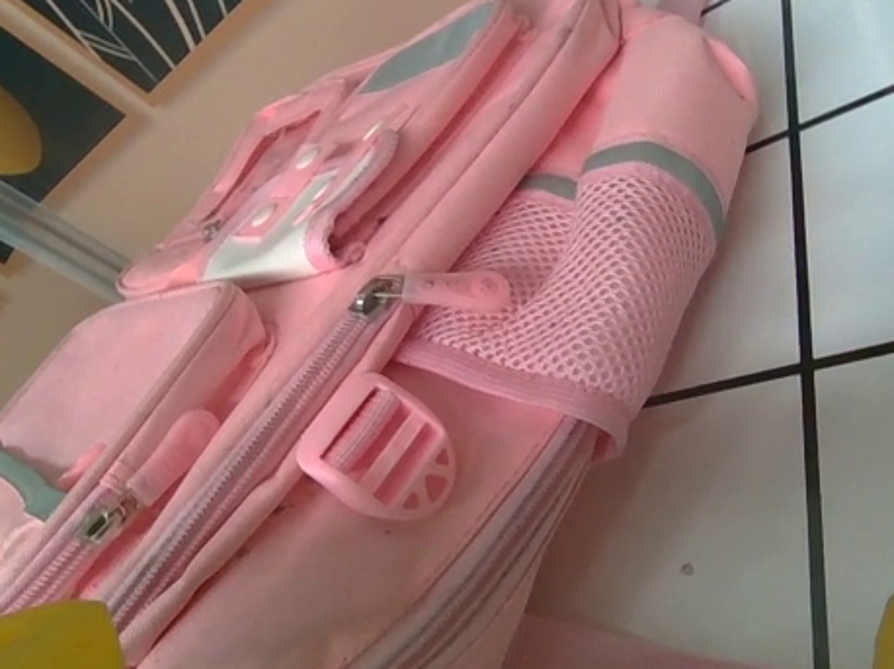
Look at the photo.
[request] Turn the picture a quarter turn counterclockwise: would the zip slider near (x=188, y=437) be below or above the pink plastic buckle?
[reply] below
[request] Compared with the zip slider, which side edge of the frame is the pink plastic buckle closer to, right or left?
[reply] right
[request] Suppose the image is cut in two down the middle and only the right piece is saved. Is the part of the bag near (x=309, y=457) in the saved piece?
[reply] no
